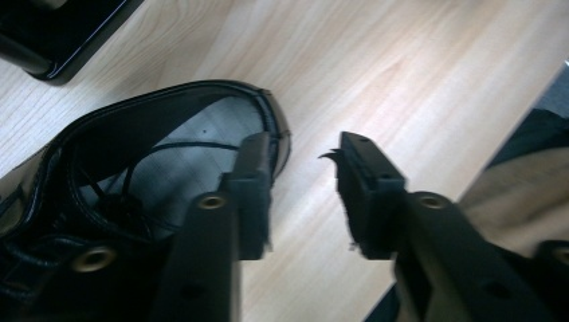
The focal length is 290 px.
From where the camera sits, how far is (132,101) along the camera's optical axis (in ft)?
0.675

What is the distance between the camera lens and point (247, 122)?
0.733 ft

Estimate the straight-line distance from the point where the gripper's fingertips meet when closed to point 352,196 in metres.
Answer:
0.027

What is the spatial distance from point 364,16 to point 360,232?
0.213m

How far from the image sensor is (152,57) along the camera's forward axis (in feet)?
0.699

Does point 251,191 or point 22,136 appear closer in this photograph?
point 251,191

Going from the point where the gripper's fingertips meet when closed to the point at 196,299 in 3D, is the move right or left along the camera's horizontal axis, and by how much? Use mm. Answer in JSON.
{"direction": "left", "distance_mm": 20}

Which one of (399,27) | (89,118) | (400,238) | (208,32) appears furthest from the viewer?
(399,27)

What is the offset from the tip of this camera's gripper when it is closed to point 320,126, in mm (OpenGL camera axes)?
(24, 23, -131)

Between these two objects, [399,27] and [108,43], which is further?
[399,27]

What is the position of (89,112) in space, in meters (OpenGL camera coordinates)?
(-0.141, 0.035, -0.208)

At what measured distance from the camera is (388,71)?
0.246 meters

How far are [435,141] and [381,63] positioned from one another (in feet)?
0.273

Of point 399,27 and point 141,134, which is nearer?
point 141,134

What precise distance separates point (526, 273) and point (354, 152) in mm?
52

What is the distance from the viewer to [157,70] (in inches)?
8.44

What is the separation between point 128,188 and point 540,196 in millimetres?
365

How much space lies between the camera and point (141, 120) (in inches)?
8.22

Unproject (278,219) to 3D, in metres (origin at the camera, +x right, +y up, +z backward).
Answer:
(-0.005, -0.047, -0.236)

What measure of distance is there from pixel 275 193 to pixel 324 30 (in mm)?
138

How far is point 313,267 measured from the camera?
24.2 cm

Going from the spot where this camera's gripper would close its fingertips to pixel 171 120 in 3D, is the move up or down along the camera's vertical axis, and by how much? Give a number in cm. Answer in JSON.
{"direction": "up", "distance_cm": 2.6}

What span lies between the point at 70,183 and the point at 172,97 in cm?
8.9

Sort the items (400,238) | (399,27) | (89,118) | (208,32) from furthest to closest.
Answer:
(399,27), (208,32), (89,118), (400,238)

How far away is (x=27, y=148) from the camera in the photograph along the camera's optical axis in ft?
0.662

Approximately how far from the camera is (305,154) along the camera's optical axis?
0.237m

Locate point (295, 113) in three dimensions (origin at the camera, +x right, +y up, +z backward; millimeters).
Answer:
(9, 38, -234)
